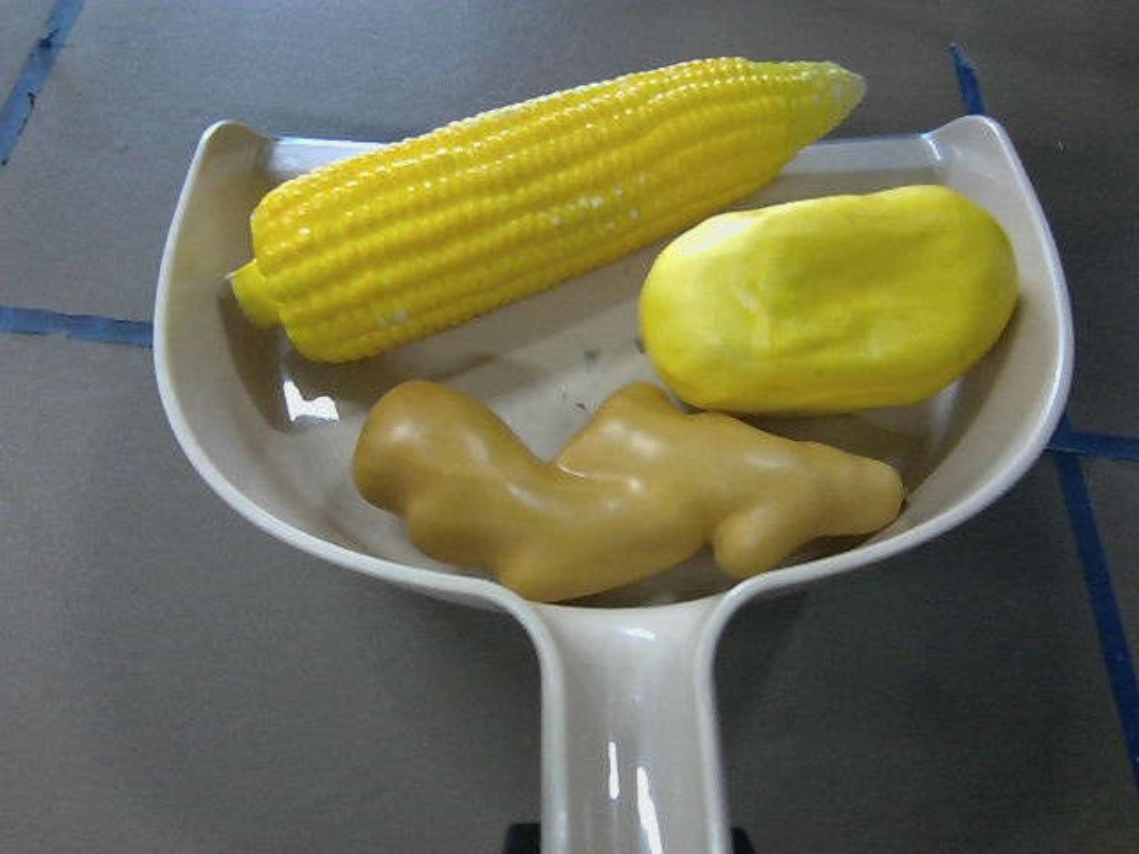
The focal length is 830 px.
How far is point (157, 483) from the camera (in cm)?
24.6
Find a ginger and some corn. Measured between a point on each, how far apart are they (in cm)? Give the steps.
Ginger: at (654, 481), depth ≈ 18.6 cm
Corn: at (404, 239), depth ≈ 20.1 cm
Difference across the image ≈ 8.3 cm
Depth difference = 20.1 - 18.6 = 1.5 cm
Distance = √(difference across the image² + depth difference²) = √(8.3² + 1.5²) = 8.4 cm
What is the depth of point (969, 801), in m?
0.239
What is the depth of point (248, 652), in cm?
22.9
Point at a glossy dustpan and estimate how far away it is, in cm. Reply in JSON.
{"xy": [267, 422], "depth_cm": 21.3}
